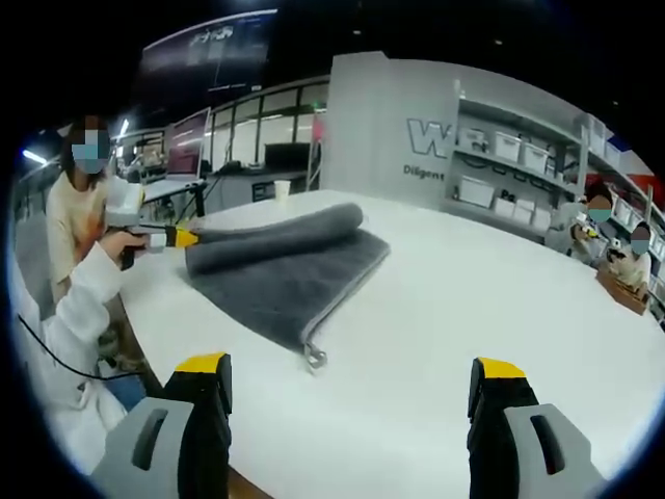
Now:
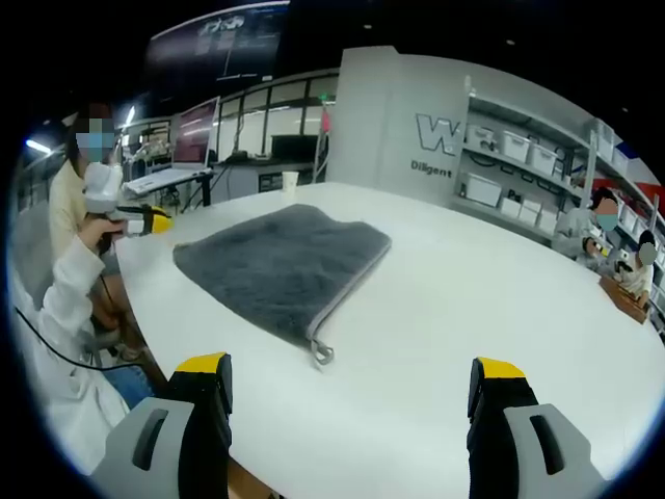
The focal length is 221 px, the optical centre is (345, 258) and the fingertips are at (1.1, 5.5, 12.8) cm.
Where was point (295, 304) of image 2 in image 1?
[290, 309]
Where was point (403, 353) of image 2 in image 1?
[398, 356]
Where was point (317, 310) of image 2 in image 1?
[312, 315]
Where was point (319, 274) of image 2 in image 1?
[315, 280]
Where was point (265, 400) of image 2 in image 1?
[261, 403]
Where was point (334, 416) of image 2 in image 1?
[328, 418]
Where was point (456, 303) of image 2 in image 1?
[452, 305]
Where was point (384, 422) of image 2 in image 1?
[379, 424]
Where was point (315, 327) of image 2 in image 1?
[309, 331]
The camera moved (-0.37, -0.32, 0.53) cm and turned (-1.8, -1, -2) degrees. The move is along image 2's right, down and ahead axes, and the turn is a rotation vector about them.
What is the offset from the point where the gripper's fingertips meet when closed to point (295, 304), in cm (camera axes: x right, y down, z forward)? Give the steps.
Same point in image 1: (290, 309)
Lens distortion: small
With the camera's turn undone = (290, 309) rotated by (1.8, 1, 2) degrees = (293, 300)
Parallax in y = 300 - 304 = -4 px, too small to triangulate
Depth ≈ 26.3 cm
Right of the camera ≈ -6.1 cm
Down from the camera ≈ 5.6 cm
From the fingertips = (right, down, depth) - fingertips = (-6.1, 5.6, 26.3) - (1.1, 5.5, 12.8) = (-7.2, 0.1, 13.5) cm
Between the fingers? no
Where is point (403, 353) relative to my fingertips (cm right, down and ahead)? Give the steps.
Same point in image 1: (398, 356)
Lens distortion: small
With the camera's turn undone = (398, 356) rotated by (1.8, 1, 2) degrees = (398, 350)
Parallax in x = 398 - 403 = -5 px, too small to triangulate
Depth ≈ 22.9 cm
Right of the camera ≈ 6.7 cm
Down from the camera ≈ 10.9 cm
From the fingertips = (right, down, depth) - fingertips = (6.7, 10.9, 22.9) - (1.1, 5.5, 12.8) = (5.6, 5.4, 10.1) cm
Between the fingers? no
